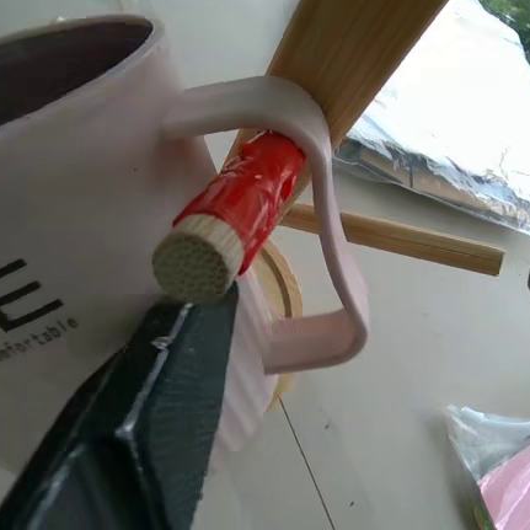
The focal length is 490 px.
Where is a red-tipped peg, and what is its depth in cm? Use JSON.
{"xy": [239, 203], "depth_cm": 6.7}
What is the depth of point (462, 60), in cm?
42.3
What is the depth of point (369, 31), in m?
0.08
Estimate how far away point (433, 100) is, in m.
0.37
